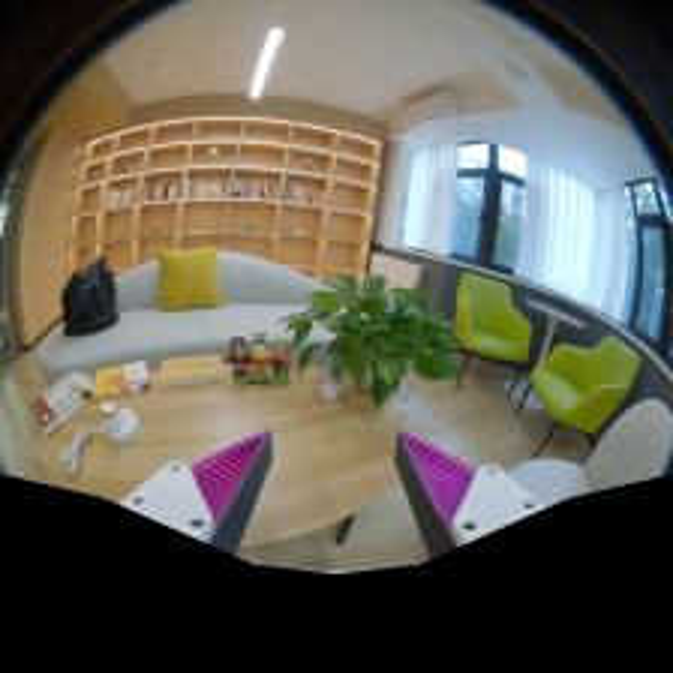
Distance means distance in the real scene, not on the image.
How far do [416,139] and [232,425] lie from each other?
3.313m

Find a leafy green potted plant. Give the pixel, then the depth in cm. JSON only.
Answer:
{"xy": [374, 325], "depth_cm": 62.3}

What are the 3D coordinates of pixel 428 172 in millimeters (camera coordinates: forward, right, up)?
(2536, 1079, 1926)

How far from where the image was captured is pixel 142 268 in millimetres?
1235

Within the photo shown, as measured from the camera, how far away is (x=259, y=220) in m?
2.715

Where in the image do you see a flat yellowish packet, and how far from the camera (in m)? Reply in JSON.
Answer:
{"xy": [190, 371], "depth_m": 0.679}

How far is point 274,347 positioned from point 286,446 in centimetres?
30.9

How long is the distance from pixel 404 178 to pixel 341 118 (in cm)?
110.6

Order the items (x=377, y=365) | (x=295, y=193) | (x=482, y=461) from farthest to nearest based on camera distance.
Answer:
(x=295, y=193), (x=482, y=461), (x=377, y=365)

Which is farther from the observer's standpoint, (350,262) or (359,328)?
(350,262)

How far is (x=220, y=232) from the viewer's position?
98.39 inches

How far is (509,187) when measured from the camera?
2.091 m

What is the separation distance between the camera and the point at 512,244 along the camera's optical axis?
2.286 m

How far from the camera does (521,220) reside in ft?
6.925

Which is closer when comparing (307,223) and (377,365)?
(377,365)

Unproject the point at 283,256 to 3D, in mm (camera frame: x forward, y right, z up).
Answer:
(3014, -635, 942)

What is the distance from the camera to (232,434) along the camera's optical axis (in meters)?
0.526

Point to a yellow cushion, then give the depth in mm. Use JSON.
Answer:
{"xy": [190, 277], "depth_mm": 1327}

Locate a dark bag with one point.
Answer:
[91, 298]

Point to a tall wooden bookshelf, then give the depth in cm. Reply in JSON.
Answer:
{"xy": [235, 196], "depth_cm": 245.5}

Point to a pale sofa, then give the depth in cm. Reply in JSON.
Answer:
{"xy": [181, 310], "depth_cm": 131.6}

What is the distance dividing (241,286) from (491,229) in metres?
2.624

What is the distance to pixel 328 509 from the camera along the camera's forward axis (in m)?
0.391
